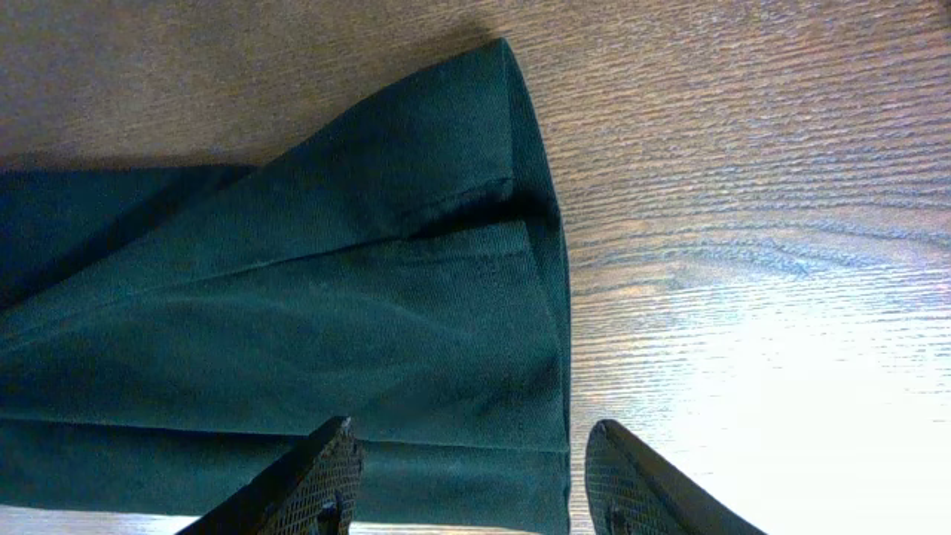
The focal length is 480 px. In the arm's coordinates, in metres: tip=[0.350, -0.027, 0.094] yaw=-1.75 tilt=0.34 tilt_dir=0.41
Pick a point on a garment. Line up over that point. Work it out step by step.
Garment: pixel (242, 302)
Spot straight below the gripper: (519, 321)
Gap right in the picture ≈ -0.119 m
Gap up in the picture ≈ 0.002 m
Picture right, in the arm's axes = (cos(yaw), sin(yaw)) = (cos(-1.75), sin(-1.75)) = (-0.178, -0.984)
Picture up, in the arm's axes = (-sin(yaw), cos(yaw)) = (0.984, -0.178)
Move = gap right · picture right + gap up · picture up = -0.119 · (-0.178, -0.984) + 0.002 · (0.984, -0.178) = (0.023, 0.117) m
New position = tip + move = (0.350, -0.027) + (0.023, 0.117) = (0.373, 0.090) m
Distance to move = √(0.023² + 0.117²) = 0.119 m
Lined up to begin with (within 0.02 m)? 0.119 ≥ 0.02, so no
